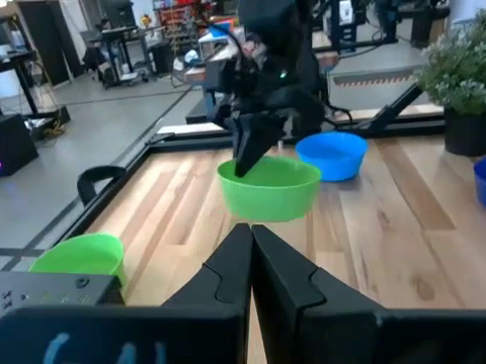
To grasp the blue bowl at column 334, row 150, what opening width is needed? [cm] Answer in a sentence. To grasp the blue bowl at column 334, row 150, the gripper must open about 10.6 centimeters.
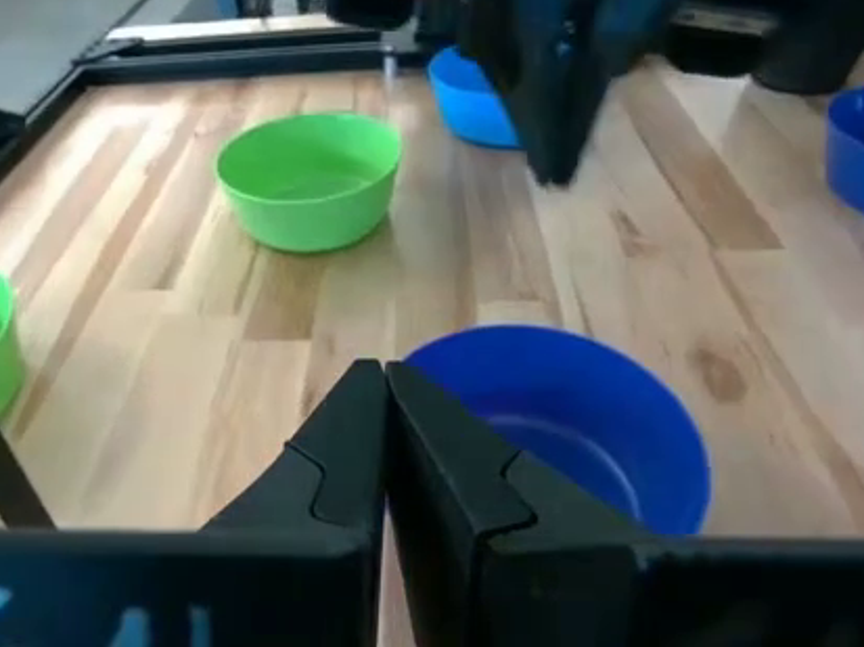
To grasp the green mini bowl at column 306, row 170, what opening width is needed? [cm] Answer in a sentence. To grasp the green mini bowl at column 306, row 170, the gripper must open about 11.9 centimeters.
